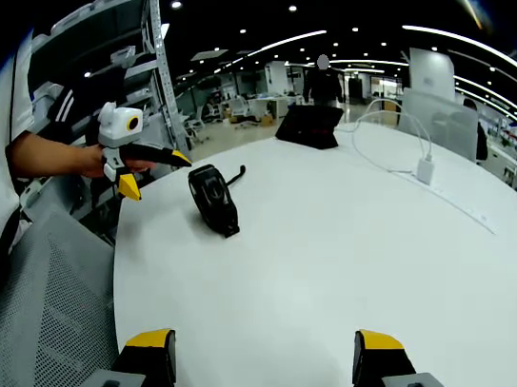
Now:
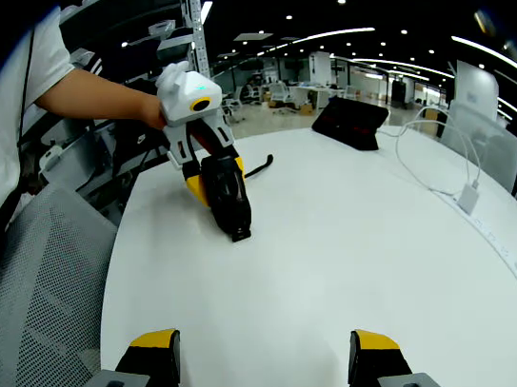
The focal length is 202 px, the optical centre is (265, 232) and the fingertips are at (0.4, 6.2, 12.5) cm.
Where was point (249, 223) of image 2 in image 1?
[236, 221]
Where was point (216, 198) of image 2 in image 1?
[206, 201]
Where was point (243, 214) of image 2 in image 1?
[231, 213]
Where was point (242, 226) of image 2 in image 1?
[231, 224]
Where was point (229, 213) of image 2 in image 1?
[220, 213]
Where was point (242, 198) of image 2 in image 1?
[227, 200]
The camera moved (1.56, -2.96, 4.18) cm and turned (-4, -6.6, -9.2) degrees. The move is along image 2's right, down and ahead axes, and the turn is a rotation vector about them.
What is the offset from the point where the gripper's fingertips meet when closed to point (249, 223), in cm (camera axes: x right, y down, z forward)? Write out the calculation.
Same point in image 1: (236, 221)
Lens distortion: small
Without the rotation = (236, 221) rotated by (4, 6.6, 9.2) degrees = (263, 204)
Shift in y = 204 − 223 = -19 px
Pixels from centre = 204 − 232 = -28 px
Depth = (focal length × move down − pixels from centre × move ahead) / shift = (202 × (-2.96) − (-28) × 4.18) / (-19) = (-597.92 − (-117.04)) / (-19) = -480.88 / (-19) = 25.3 cm
Right of the camera = (x − centre x) × depth / focal length = (249 − 265) × 25.3 / 202 = -2.0 cm
Down from the camera = (y − centre y) × depth / focal length = (223 − 232) × 25.3 / 202 = -1.1 cm
From the fingertips = (right, down, depth) − fingertips = (-2.0, -1.1, 25.3) − (0.4, 6.2, 12.5) = (-2.4, -7.3, 12.8) cm
Between the fingers? no
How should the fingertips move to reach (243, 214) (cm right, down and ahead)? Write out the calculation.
Same point in image 1: (231, 213)
Lens distortion: small
Without the rotation = (231, 213) rotated by (4, 6.6, 9.2) degrees = (259, 196)
Shift in y = 196 − 214 = -18 px
Pixels from centre = 196 − 232 = -36 px
Depth = (focal length × move down − pixels from centre × move ahead) / shift = (202 × (-2.96) − (-36) × 4.18) / (-18) = (-597.92 − (-150.48)) / (-18) = -447.44 / (-18) = 24.9 cm
Right of the camera = (x − centre x) × depth / focal length = (243 − 265) × 24.9 / 202 = -2.7 cm
Down from the camera = (y − centre y) × depth / focal length = (214 − 232) × 24.9 / 202 = -2.2 cm
From the fingertips = (right, down, depth) − fingertips = (-2.7, -2.2, 24.9) − (0.4, 6.2, 12.5) = (-3.1, -8.4, 12.4) cm
Between the fingers? no
